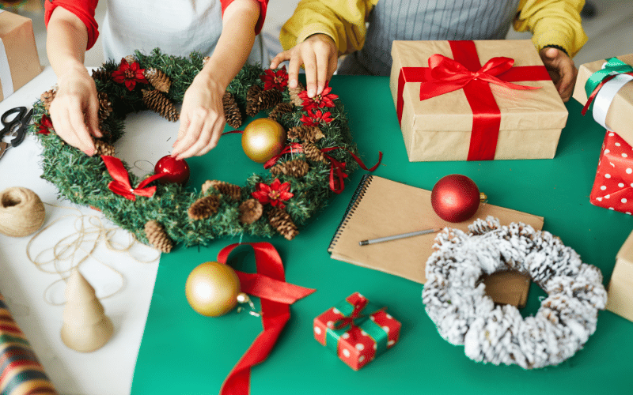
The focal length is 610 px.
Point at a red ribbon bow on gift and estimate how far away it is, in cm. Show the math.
Location: (471, 88)
Edges: (402, 68), (533, 88)
Span in the image = sqrt((533 - 402)^2 + (88 - 68)^2) = 133 px
Physical span: about 19.3 cm
Distance from the camera = focal length * physical span / span in the image = 610 * 19.3 / 133 = 88.5 cm
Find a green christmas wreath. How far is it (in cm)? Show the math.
Location: (214, 198)
Edges: (43, 148), (361, 165)
Span in the image = sqrt((361 - 43)^2 + (165 - 148)^2) = 318 px
Physical span: about 41.5 cm
Distance from the camera = focal length * physical span / span in the image = 610 * 41.5 / 318 = 79.6 cm
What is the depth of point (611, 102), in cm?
75.4
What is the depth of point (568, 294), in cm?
66.3
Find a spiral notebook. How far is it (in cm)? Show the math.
Location: (413, 252)
Edges: (343, 216), (528, 279)
Span in the image = sqrt((528 - 343)^2 + (279 - 216)^2) = 195 px
Physical span: about 25.2 cm
Distance from the camera = focal length * physical span / span in the image = 610 * 25.2 / 195 = 78.8 cm
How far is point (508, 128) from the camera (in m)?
0.852
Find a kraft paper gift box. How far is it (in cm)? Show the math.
Location: (475, 100)
Edges: (390, 84), (566, 116)
Span in the image = sqrt((566 - 390)^2 + (116 - 84)^2) = 179 px
Physical span: about 25.5 cm
Distance from the camera = focal length * physical span / span in the image = 610 * 25.5 / 179 = 86.9 cm
